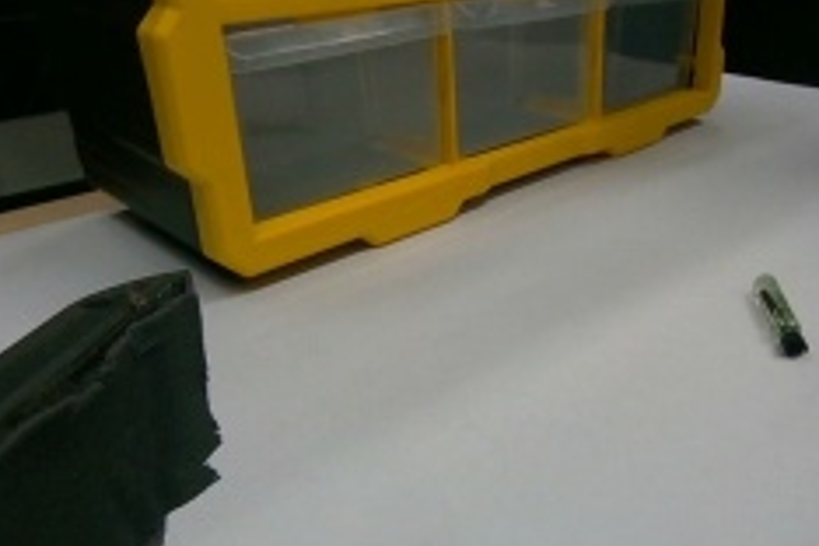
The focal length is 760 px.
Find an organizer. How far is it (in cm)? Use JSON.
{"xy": [187, 82], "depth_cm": 27.6}
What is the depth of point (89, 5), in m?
0.320
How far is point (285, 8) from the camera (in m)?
0.299
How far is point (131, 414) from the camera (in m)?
0.076
